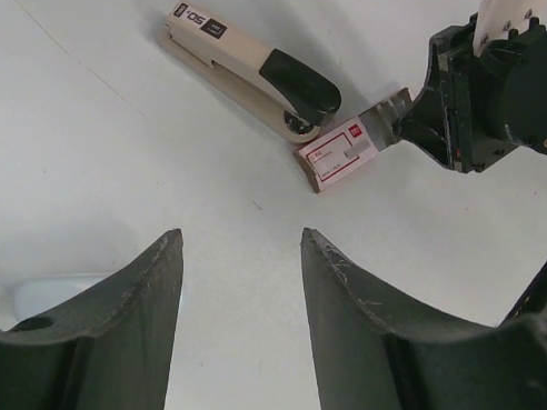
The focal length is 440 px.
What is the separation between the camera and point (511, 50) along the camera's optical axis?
0.263 meters

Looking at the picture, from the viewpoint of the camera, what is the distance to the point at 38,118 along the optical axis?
30.4 centimetres

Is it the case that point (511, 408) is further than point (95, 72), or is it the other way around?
point (95, 72)

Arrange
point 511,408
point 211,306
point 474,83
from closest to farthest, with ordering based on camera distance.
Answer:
point 511,408 < point 474,83 < point 211,306

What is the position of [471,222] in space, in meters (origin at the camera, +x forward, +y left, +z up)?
(0.431, -0.192, -0.017)

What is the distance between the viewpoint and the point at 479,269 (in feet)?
1.405

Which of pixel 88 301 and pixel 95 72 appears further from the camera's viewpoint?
pixel 95 72

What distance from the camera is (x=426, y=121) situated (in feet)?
1.131

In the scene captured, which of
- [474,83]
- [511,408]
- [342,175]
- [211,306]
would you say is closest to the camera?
[511,408]

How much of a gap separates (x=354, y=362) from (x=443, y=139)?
28.5cm

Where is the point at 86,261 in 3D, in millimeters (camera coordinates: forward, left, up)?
(303, 134, -40)

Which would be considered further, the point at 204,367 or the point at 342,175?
the point at 342,175

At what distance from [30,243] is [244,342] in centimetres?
17.1

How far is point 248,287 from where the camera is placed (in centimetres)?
34.2

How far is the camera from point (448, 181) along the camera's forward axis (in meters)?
0.427

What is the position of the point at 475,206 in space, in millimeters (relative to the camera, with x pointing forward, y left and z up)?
(436, -197, -1)

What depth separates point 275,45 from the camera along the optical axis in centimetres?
37.5

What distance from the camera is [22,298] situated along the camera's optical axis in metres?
0.259

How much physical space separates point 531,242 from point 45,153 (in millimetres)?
463

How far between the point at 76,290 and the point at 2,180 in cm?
10.1

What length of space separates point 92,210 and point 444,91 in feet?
0.846

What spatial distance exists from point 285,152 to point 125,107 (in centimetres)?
13.4

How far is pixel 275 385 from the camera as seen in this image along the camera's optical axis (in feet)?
1.118
